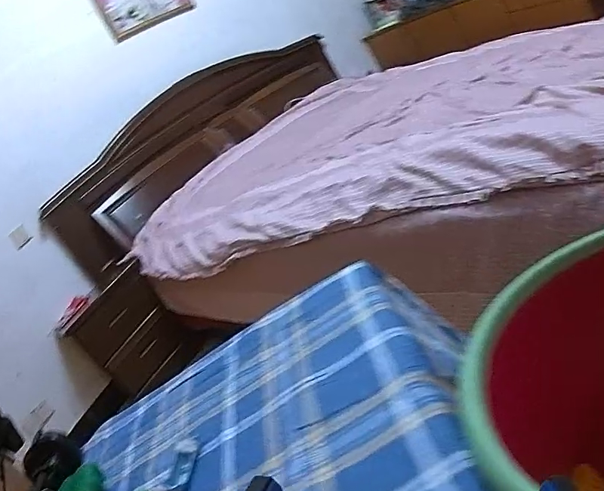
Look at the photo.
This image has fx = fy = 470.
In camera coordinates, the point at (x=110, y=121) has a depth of 88.1 in.
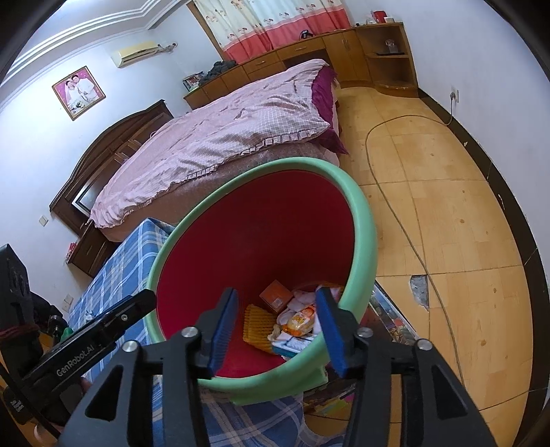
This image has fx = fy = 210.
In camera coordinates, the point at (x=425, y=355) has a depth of 2.2 in.
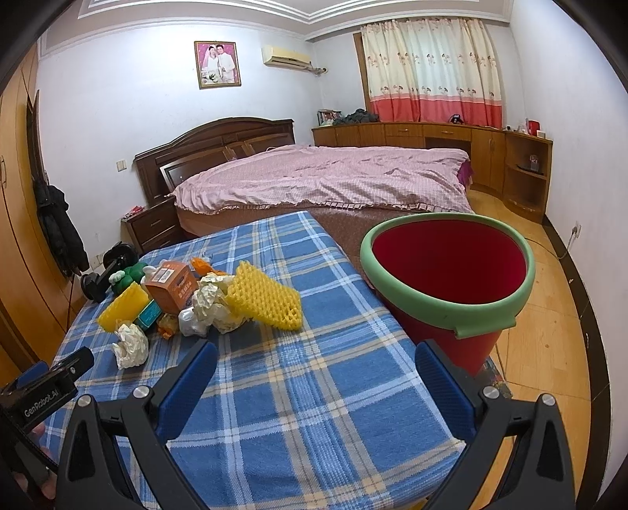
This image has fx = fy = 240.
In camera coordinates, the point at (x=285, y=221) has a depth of 19.9 in.
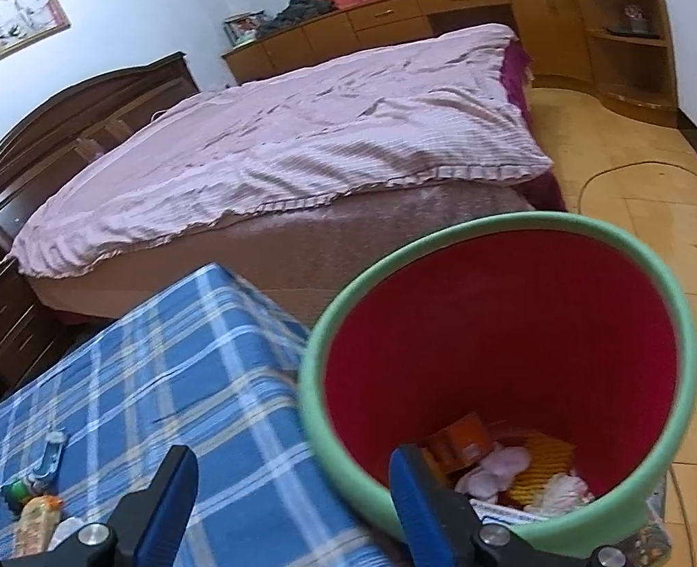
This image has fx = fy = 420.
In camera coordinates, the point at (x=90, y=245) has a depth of 45.5 in.
